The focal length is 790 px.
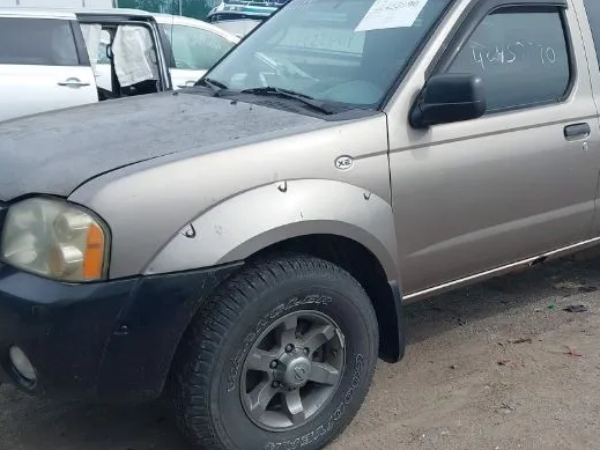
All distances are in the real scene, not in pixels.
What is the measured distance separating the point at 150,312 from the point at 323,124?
1016 mm

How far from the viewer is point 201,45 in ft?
26.8

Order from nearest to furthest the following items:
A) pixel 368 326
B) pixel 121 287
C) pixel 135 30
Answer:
pixel 121 287, pixel 368 326, pixel 135 30

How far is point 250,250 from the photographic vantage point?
9.08 feet

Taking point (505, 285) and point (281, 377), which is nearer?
point (281, 377)

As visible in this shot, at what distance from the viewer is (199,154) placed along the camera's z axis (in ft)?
9.17

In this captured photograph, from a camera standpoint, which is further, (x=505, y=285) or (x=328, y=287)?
(x=505, y=285)

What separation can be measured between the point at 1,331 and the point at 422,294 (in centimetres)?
175

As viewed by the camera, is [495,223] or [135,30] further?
[135,30]

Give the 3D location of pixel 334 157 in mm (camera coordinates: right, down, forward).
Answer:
(135, -258, 3030)

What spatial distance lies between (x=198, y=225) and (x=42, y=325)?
586 millimetres

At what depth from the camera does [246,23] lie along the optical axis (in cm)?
1178

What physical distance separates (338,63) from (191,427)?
177cm

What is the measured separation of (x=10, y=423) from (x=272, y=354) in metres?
1.31

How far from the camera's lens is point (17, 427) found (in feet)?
11.3

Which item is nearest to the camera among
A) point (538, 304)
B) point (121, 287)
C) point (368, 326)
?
point (121, 287)

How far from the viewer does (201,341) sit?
8.99 feet

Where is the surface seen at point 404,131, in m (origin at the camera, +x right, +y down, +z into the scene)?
(0.43, -0.39, 3.22)

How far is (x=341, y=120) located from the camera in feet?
10.2

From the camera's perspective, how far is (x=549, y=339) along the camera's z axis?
4.20 meters

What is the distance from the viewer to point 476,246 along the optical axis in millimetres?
3588

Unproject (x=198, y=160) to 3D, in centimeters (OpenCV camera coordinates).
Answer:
(-35, -22, 277)

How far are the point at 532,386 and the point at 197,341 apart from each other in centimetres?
176
